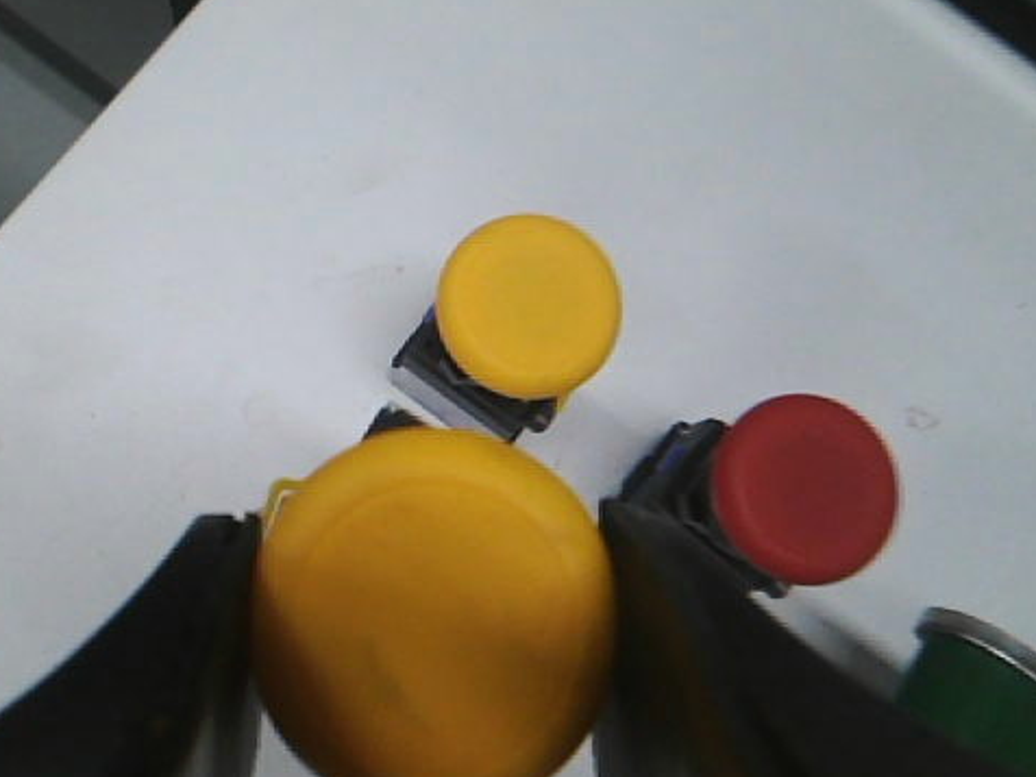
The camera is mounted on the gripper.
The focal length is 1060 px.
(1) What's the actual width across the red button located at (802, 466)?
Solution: ~3.7 cm.
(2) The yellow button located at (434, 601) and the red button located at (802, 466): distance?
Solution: ~13.0 cm.
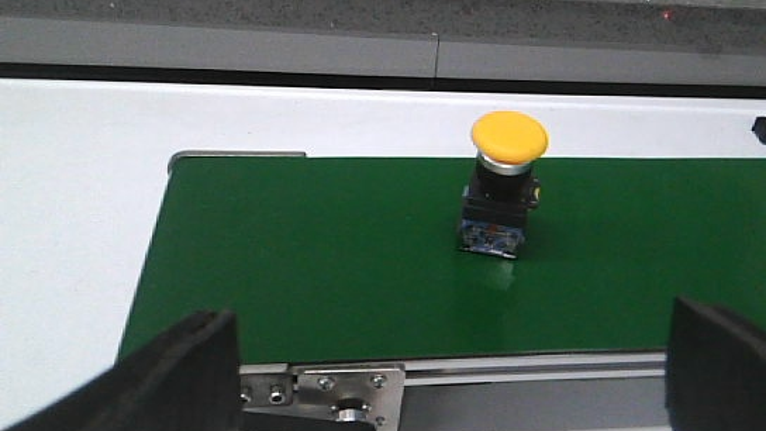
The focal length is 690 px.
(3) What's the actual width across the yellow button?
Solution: ~3.7 cm.
